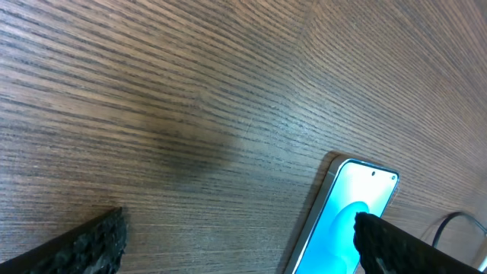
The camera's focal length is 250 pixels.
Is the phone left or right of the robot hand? Right.
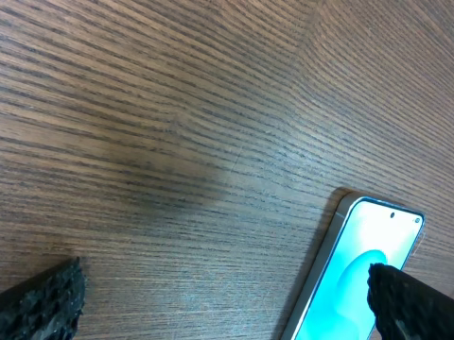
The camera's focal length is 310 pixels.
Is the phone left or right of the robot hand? Right.
